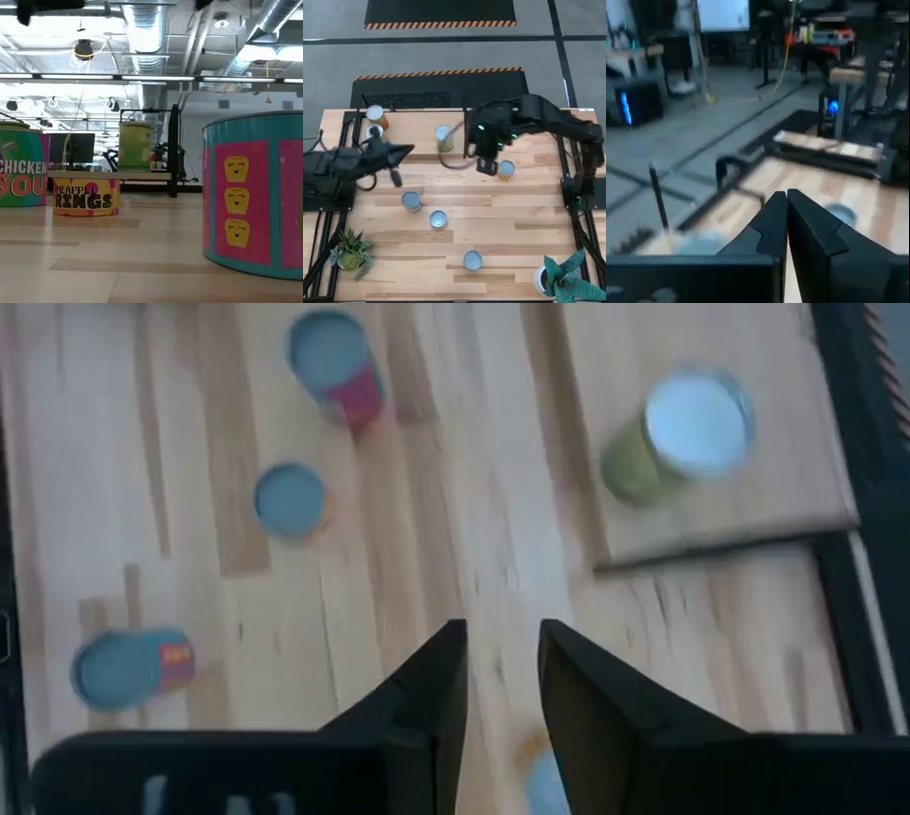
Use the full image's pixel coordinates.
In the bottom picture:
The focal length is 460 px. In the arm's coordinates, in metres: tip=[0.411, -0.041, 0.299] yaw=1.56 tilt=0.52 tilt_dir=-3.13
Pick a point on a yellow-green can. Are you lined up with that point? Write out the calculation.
Yellow-green can: at (680, 432)
Spot straight below the gripper: (480, 634)
Error right in the picture: about 0.119 m
Error up in the picture: about 0.122 m
Picture right, in the arm's axes = (cos(yaw), sin(yaw)) = (cos(1.56), sin(1.56)) = (0.011, 1.000)
Picture up, in the arm's axes = (-sin(yaw), cos(yaw)) = (-1.000, 0.011)
Move = error right * picture right + error up * picture up = 0.119 * (0.011, 1.000) + 0.122 * (-1.000, 0.011) = (-0.121, 0.120) m
Goal = tip + move = (0.411, -0.041) + (-0.121, 0.120) = (0.290, 0.079) m
Length of the move = sqrt((-0.121)^2 + 0.120^2) = 0.170 m
Lined up (within 0.02 m)? 0.170 >= 0.02, so no
